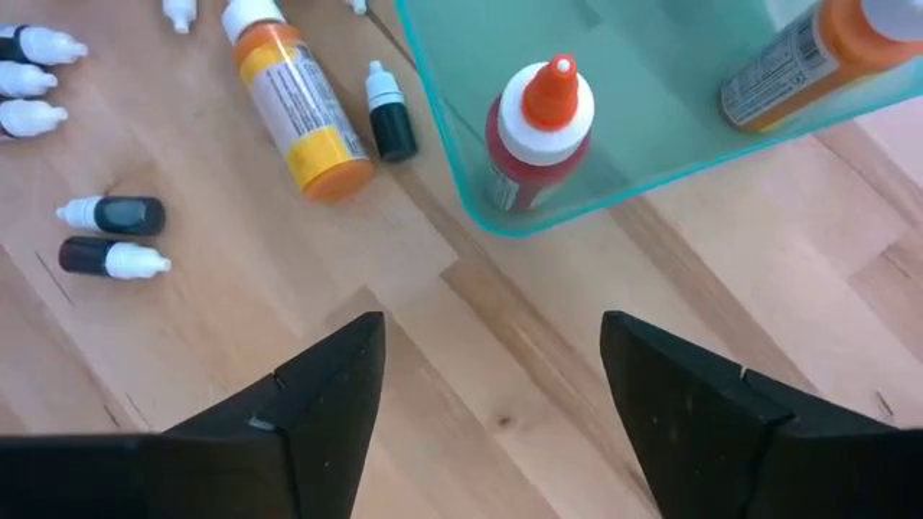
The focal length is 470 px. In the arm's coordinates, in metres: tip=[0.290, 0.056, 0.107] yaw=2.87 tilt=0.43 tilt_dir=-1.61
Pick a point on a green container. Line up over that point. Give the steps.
Green container: at (658, 49)
Going straight down, the gripper lands at: (507, 311)
Offset right in the image ≈ 0.075 m
Offset up in the image ≈ 0.129 m
Image right, in the arm's axes = (cos(yaw), sin(yaw)) = (cos(2.87), sin(2.87)) = (-0.963, 0.268)
Image up, in the arm's axes = (-sin(yaw), cos(yaw)) = (-0.268, -0.963)
Move = offset right × image right + offset up × image up = 0.075 × (-0.963, 0.268) + 0.129 × (-0.268, -0.963) = (-0.107, -0.104) m
Target = tip + move = (0.290, 0.056) + (-0.107, -0.104) = (0.183, -0.048) m
Distance to move = √((-0.107)² + (-0.104)²) = 0.149 m
Lined up before moving (within 0.02 m)? 0.149 ≥ 0.02, so no
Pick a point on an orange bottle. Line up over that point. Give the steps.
Orange bottle: at (315, 137)
Going straight down, the gripper lands at: (507, 311)
Offset right in the image ≈ -0.081 m
Offset up in the image ≈ 0.076 m
Image right, in the arm's axes = (cos(yaw), sin(yaw)) = (cos(2.87), sin(2.87)) = (-0.963, 0.268)
Image up, in the arm's axes = (-sin(yaw), cos(yaw)) = (-0.268, -0.963)
Move = offset right × image right + offset up × image up = -0.081 × (-0.963, 0.268) + 0.076 × (-0.268, -0.963) = (0.058, -0.095) m
Target = tip + move = (0.290, 0.056) + (0.058, -0.095) = (0.348, -0.039) m
Distance to move = √(0.058² + (-0.095)²) = 0.111 m
Lined up before moving (within 0.02 m)? 0.111 ≥ 0.02, so no
